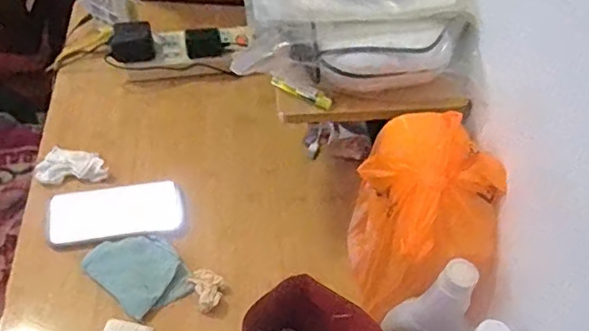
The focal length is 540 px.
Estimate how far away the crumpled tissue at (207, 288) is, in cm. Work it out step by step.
Opposite edges: (207, 269), (207, 313)
Actual size ~ 5.6 cm
Apparent size = 313 - 269 = 44 px
Distance = focal length * actual size / apparent size = 540 * 5.6 / 44 = 68.7 cm
